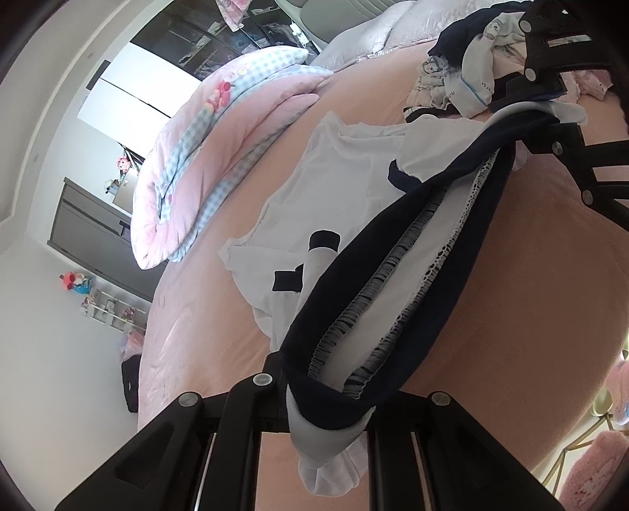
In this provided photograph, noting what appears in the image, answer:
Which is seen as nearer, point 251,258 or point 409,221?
point 409,221

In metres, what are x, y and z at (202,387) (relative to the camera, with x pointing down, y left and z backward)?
(0.195, 0.180, -0.335)

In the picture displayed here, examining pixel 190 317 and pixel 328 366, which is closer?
pixel 328 366

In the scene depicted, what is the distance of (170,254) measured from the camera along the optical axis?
761 mm

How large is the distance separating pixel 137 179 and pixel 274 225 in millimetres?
642

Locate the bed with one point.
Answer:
(530, 282)

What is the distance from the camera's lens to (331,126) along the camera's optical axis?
1.152ft

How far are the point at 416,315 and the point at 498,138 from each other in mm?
95

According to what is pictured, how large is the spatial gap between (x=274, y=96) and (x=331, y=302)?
2.408 feet

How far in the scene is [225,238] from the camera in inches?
22.71

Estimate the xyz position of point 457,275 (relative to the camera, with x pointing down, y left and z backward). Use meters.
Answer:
(0.002, -0.052, -0.076)

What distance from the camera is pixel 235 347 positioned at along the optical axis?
0.311m

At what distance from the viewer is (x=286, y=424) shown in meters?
0.068

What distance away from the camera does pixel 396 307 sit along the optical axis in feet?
0.252

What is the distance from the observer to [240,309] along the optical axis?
1.142 feet

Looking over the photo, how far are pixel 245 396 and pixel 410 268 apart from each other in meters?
0.073

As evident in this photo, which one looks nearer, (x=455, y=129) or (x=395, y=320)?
(x=395, y=320)

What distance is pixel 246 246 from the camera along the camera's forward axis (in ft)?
1.332
